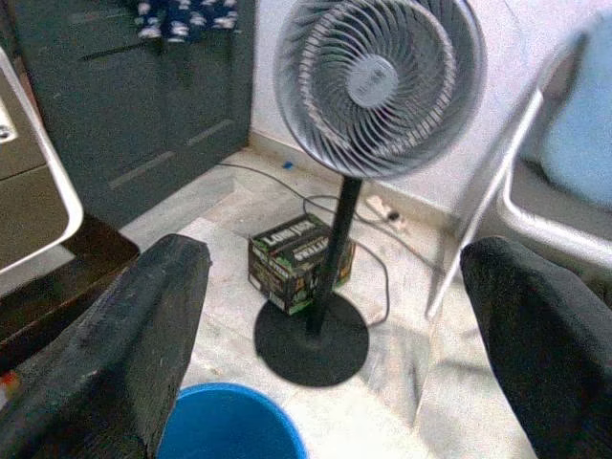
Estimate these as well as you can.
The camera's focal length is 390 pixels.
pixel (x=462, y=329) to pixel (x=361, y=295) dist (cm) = 27
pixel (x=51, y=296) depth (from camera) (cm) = 47
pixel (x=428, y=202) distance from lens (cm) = 130
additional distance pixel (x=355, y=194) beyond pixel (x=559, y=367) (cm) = 62
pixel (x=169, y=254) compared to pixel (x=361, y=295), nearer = pixel (x=169, y=254)
